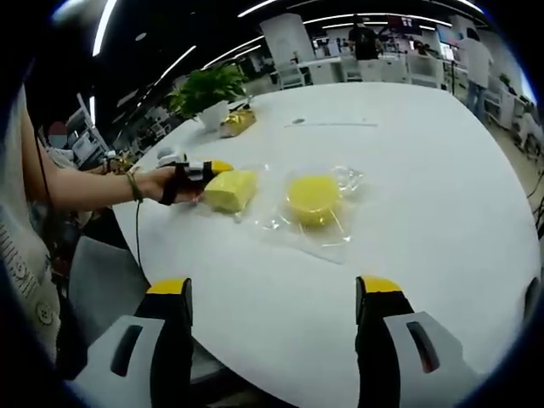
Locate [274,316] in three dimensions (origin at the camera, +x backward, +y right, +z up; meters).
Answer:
(-0.182, 0.002, -0.137)

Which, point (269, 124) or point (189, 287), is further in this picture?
point (269, 124)

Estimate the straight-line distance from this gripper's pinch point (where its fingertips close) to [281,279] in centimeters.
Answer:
9.8

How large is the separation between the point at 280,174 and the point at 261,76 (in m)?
5.565

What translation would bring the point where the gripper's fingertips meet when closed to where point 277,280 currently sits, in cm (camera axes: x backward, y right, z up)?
(-8.9, -0.5, -4.6)

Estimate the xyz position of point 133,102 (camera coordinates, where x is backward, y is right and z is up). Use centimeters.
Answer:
(-359.7, -426.9, 302.8)

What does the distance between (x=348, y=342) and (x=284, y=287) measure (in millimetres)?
106

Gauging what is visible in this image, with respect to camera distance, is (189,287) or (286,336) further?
(286,336)

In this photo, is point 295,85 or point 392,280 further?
point 295,85

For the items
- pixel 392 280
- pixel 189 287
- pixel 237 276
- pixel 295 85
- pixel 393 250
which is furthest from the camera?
pixel 295 85

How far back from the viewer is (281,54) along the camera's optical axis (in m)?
3.928

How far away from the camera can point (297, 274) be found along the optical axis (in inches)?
8.38

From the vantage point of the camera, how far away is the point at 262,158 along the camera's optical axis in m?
0.445

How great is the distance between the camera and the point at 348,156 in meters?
0.336

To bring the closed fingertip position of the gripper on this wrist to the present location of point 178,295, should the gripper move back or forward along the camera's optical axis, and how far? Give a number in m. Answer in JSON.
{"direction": "back", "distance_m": 0.049}

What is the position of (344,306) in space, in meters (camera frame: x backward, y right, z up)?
(-0.163, 0.080, -0.117)

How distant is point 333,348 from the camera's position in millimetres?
133

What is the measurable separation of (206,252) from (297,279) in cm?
16.8

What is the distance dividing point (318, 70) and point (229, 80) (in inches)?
99.95

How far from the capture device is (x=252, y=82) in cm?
419.6

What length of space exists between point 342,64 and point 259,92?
2840 millimetres

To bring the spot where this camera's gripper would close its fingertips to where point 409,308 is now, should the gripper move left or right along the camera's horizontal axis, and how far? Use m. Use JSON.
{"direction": "right", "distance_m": 0.057}

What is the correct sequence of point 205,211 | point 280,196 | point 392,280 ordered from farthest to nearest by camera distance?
1. point 205,211
2. point 280,196
3. point 392,280

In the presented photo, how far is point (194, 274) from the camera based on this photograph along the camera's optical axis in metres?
0.265

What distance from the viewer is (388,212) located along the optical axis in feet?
0.728

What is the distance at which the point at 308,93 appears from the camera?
797 mm

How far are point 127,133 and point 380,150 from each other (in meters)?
6.147
